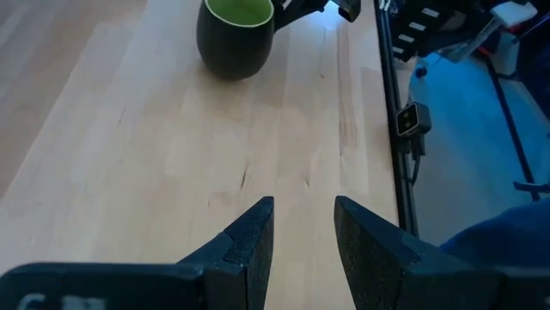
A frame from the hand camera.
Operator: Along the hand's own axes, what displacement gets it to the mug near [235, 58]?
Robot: Go 6.6 centimetres left, 5.3 centimetres up and 29.1 centimetres forward.
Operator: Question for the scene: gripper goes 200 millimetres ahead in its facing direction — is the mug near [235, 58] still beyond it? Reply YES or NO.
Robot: YES
